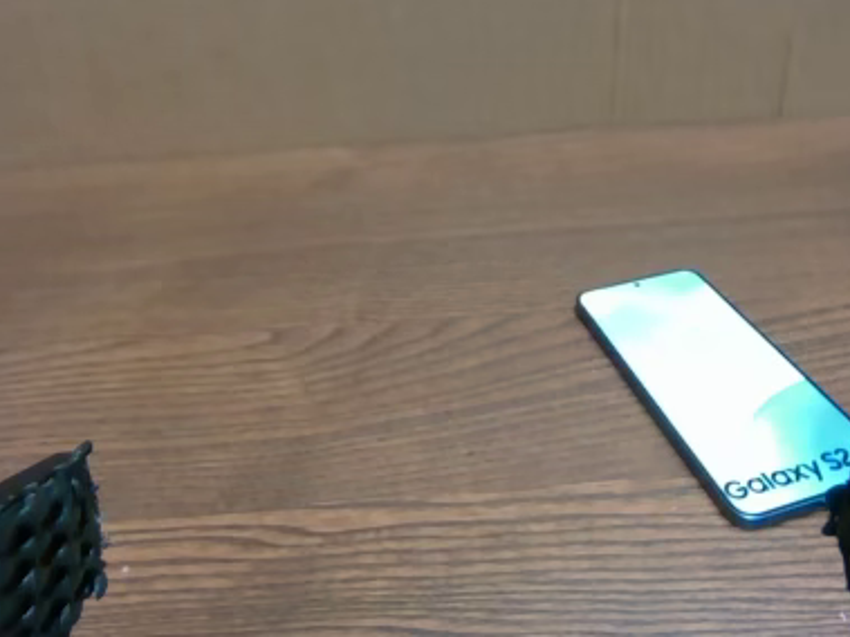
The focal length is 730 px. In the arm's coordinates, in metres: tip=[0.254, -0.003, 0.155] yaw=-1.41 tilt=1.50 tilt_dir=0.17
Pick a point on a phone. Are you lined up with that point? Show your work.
Phone: at (765, 436)
Going straight down, the gripper lands: below the image
Gap right in the image ≈ 0.129 m
Gap up in the image ≈ 0.159 m
Image right, in the arm's axes = (cos(yaw), sin(yaw)) = (cos(-1.41), sin(-1.41)) = (0.160, -0.987)
Image up, in the arm's axes = (-sin(yaw), cos(yaw)) = (0.987, 0.160)
Move = gap right × image right + gap up × image up = 0.129 × (0.160, -0.987) + 0.159 × (0.987, 0.160) = (0.178, -0.102) m
Target = tip + move = (0.254, -0.003) + (0.178, -0.102) = (0.432, -0.105) m
Length of the move = √(0.178² + (-0.102)²) = 0.205 m
Lined up (within 0.02 m)? 0.205 ≥ 0.02, so no
